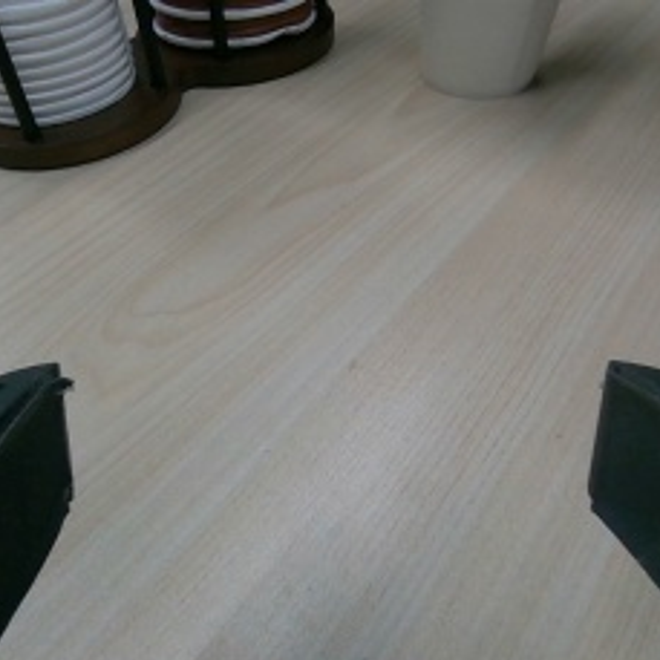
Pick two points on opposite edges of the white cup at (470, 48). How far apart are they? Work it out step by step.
True span ≈ 5.2 cm
Endpoints: (422, 48), (543, 48)
Apparent span = 543 − 422 = 121 px
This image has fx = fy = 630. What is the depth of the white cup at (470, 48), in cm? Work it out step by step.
Depth = focal length × true span ÷ apparent span = 630 × 5.2 ÷ 121 = 27.1 cm
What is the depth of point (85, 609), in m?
0.141
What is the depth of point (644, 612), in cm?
13.3
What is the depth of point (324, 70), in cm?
31.8
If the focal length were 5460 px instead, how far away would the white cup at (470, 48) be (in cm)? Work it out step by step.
Depth = focal length × true span ÷ apparent span = 5460 × 5.2 ÷ 121 = 234.6 cm
